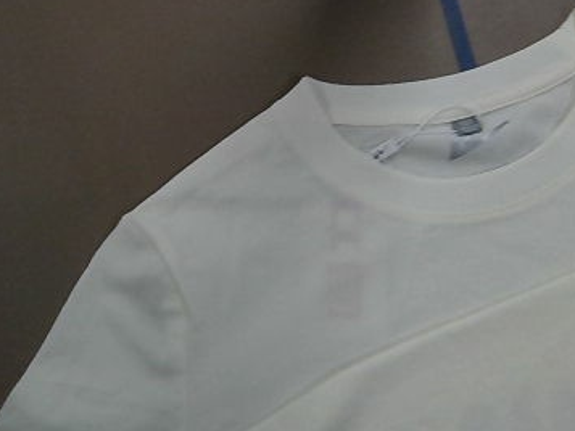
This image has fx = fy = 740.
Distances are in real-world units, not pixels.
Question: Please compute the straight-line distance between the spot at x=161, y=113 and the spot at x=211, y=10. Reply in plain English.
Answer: Close to 7.4 cm.

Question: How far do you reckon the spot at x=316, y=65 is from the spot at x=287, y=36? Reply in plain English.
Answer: 2.6 cm

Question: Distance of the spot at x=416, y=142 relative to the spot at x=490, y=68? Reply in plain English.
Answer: That's roughly 6.4 cm.

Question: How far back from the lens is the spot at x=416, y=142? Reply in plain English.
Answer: Roughly 43.9 cm from the viewpoint.

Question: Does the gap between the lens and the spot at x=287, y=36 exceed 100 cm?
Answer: No.

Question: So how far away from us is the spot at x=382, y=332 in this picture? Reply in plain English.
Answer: Approximately 41.8 cm.

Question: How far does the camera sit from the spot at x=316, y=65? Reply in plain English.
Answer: It's about 45.0 cm away.

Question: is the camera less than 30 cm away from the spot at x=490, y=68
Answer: No.

